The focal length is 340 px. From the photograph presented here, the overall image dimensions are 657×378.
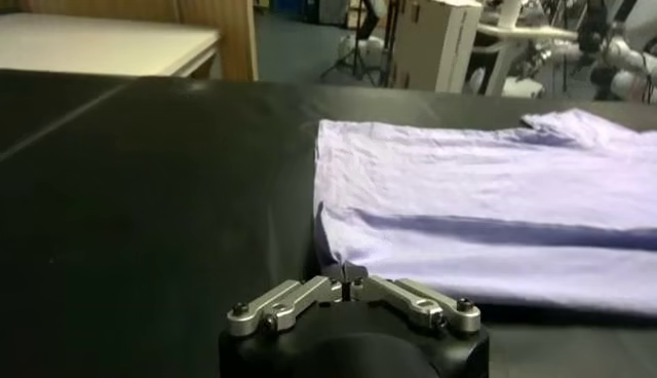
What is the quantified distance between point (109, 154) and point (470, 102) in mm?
559

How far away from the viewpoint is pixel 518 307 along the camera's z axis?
0.830 feet

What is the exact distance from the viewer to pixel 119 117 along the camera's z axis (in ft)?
1.54

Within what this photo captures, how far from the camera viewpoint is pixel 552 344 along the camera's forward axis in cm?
21.9

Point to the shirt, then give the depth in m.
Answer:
(482,196), 0.344 m

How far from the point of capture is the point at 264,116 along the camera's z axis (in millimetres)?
496

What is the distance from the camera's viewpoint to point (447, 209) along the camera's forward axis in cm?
32.1

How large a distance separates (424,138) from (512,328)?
271 millimetres

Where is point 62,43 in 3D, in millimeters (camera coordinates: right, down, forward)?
(-647, -354, 807)

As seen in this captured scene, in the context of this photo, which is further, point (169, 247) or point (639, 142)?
point (639, 142)

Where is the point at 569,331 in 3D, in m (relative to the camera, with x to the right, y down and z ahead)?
(0.163, 0.096, 0.227)

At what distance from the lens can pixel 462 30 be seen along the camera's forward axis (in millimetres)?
1201

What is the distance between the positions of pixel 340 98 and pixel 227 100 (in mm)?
186

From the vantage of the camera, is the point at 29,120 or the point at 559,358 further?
the point at 29,120

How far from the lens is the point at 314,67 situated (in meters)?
3.64

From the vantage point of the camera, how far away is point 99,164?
367 millimetres

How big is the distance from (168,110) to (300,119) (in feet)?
0.64

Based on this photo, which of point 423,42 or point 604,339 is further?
point 423,42
